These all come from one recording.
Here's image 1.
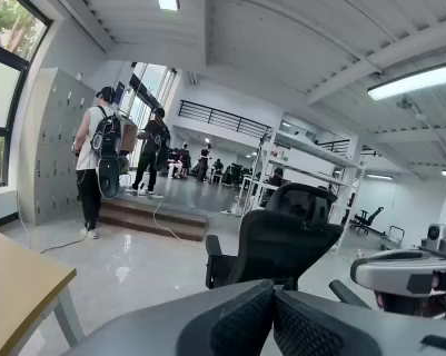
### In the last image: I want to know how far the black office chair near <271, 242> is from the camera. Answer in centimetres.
61 centimetres

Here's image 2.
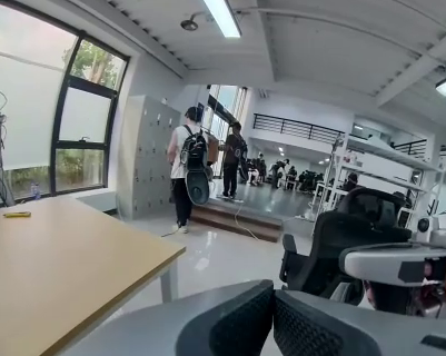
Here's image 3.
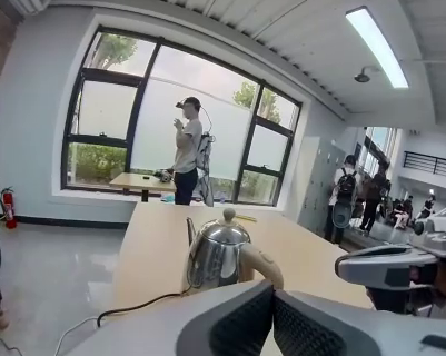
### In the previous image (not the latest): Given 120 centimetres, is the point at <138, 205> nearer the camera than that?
No

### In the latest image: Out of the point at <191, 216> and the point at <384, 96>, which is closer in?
The point at <191, 216>

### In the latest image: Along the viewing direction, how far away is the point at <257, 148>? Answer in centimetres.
292 centimetres

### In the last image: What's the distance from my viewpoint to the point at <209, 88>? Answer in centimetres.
252 centimetres

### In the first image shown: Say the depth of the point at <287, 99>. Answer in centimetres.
299 centimetres

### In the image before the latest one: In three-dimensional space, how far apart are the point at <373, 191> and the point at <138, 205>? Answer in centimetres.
291 centimetres

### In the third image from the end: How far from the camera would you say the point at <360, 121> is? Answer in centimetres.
282 centimetres

